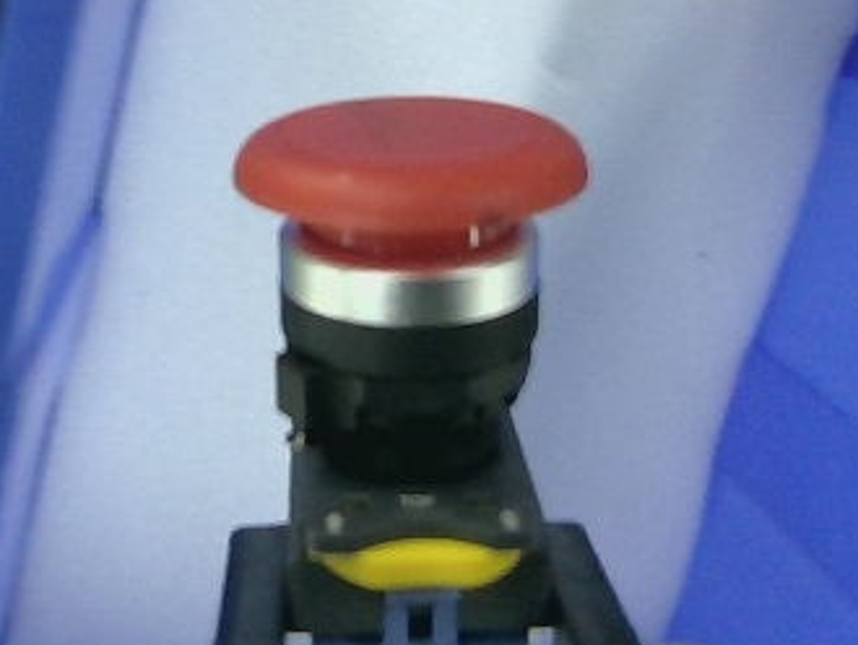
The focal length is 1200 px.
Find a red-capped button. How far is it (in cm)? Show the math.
Position in the image: (391, 178)
Edge pixels: (237, 179), (586, 179)
Size in pixels = 586 - 237 = 349 px
True size ≈ 4.0 cm
Depth = focal length × true size / size in pixels = 1200 × 4.0 / 349 = 13.8 cm
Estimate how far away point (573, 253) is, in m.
0.328
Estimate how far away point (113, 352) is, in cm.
32.1
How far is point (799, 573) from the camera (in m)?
0.301
